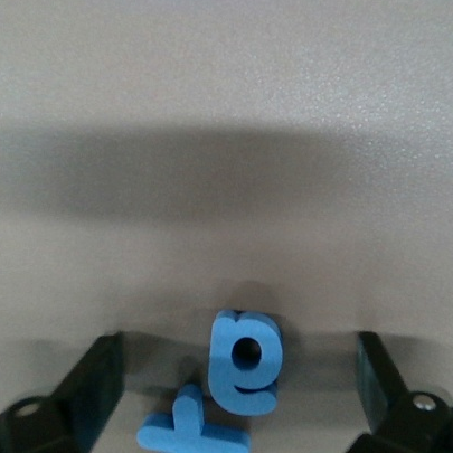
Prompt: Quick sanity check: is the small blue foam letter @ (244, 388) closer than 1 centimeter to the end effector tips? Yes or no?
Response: No

